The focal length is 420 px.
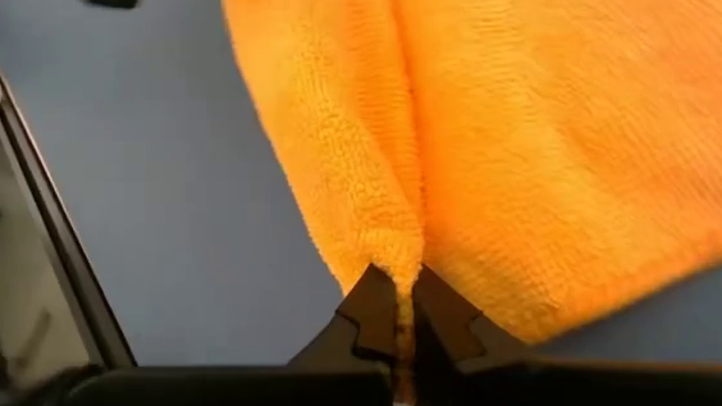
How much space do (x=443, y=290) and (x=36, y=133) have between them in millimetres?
276

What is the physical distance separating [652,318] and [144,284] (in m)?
0.167

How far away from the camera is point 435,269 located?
0.119m

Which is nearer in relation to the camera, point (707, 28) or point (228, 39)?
point (707, 28)

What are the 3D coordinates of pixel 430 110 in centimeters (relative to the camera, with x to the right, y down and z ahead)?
(2.2, -2.9, 13.4)

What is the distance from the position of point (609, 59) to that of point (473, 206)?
5.5cm

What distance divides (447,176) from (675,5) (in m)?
0.073

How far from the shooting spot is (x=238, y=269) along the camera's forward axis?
0.138 metres

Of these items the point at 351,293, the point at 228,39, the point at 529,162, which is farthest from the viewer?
the point at 228,39

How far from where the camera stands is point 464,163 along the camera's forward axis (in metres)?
0.124

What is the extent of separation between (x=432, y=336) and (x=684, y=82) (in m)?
0.095

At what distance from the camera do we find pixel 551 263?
4.21 inches

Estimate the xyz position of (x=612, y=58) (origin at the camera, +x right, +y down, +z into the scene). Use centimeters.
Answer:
(6.9, -4.0, 11.6)

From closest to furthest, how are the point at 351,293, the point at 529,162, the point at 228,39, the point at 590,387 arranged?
the point at 590,387, the point at 351,293, the point at 529,162, the point at 228,39

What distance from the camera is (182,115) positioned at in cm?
17.5

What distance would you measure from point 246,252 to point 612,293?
106 millimetres

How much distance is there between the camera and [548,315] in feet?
0.341

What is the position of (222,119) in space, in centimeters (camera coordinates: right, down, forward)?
(-5.5, -3.3, 16.2)

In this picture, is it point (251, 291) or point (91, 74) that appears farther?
point (91, 74)

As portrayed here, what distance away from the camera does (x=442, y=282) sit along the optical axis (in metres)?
0.090

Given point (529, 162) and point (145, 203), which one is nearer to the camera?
point (529, 162)

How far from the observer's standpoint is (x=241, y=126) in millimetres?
155

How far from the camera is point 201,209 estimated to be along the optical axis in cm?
15.5
